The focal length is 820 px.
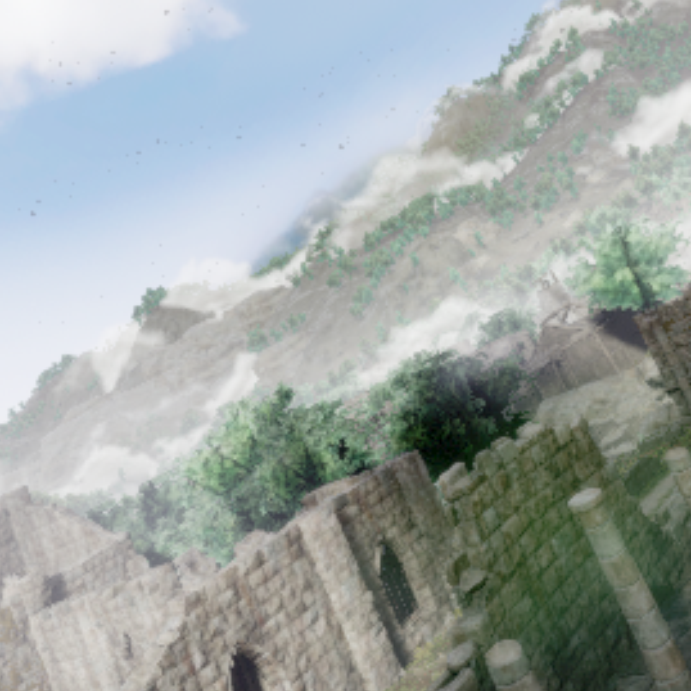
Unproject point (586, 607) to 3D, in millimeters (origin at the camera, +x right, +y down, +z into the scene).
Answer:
(4882, 5074, 16845)

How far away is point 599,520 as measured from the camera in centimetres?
1365

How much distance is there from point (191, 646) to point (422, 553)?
32.0 feet

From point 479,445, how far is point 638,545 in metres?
18.6

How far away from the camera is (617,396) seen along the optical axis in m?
70.8

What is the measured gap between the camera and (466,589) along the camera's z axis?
1525 centimetres

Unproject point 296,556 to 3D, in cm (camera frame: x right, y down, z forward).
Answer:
(-134, 644, 2771)

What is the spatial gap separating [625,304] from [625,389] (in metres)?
9.18

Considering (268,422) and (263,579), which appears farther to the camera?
(268,422)

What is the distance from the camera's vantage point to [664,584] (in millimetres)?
18969

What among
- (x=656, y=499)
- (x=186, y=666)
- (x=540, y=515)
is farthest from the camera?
(x=656, y=499)

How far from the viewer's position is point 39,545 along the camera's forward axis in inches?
2009

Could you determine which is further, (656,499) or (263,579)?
(656,499)

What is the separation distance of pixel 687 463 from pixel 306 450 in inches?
1107

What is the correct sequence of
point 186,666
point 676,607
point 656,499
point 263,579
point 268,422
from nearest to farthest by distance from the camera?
point 676,607 < point 186,666 < point 263,579 < point 656,499 < point 268,422

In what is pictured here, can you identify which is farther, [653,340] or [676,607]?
[653,340]

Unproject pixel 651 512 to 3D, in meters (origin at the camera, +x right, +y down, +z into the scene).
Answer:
(11.41, 6.01, 30.55)

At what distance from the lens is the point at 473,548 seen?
15685 mm

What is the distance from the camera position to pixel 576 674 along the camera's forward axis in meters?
16.0

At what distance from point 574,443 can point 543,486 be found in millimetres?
1699

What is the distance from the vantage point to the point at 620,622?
684 inches

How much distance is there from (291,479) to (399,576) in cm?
953

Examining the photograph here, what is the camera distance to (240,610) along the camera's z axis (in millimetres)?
25843
